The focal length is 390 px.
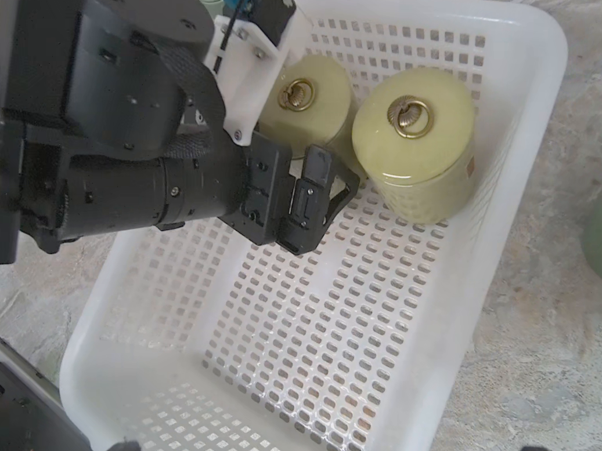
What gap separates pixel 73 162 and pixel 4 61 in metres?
0.049

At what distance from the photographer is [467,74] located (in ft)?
0.916

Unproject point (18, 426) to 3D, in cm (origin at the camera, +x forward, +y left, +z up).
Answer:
(43.6, 30.2, -20.2)

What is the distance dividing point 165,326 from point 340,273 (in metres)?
0.164

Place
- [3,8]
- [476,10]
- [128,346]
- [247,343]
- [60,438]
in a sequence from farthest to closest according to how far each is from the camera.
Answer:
[60,438], [247,343], [128,346], [476,10], [3,8]

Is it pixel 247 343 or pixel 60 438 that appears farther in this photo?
pixel 60 438

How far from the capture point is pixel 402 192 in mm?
261

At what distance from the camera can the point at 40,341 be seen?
500 mm

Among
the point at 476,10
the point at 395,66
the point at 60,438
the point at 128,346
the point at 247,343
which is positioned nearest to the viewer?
the point at 476,10

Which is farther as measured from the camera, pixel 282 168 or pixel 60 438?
pixel 60 438

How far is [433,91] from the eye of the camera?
0.246 m

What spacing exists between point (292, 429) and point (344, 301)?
110mm

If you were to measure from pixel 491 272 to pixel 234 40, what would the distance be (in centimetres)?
20.4

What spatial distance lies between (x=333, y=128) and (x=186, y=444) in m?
0.245

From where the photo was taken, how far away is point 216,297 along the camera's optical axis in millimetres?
395

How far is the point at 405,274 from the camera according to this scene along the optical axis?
329 mm

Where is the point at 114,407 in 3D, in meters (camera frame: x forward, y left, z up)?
(0.309, 0.143, -0.132)

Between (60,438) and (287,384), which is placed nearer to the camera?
(287,384)

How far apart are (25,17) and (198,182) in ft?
0.382

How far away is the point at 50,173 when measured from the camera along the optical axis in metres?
0.188

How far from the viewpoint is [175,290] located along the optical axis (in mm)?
360

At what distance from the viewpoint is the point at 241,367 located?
367 millimetres

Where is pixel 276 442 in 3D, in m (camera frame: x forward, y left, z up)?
(0.320, 0.019, -0.167)
